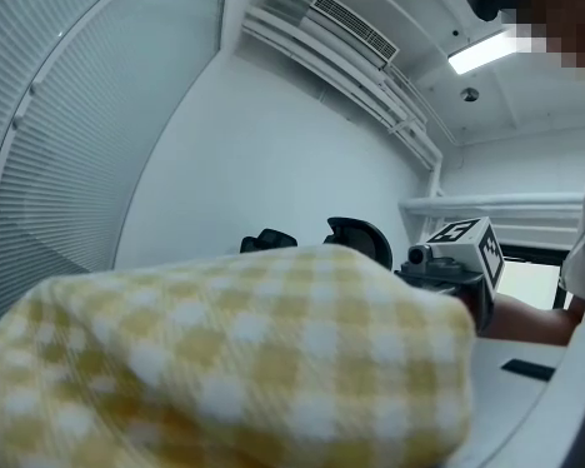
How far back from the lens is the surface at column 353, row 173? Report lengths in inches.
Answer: Approximately 81.5 in.
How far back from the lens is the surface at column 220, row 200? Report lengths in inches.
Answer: Approximately 62.3 in.
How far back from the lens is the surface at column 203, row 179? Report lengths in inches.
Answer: Approximately 59.1 in.
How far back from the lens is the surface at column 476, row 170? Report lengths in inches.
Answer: Approximately 65.5 in.
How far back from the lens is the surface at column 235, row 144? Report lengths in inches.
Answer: Approximately 62.2 in.
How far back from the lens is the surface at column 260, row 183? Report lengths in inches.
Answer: Approximately 67.2 in.
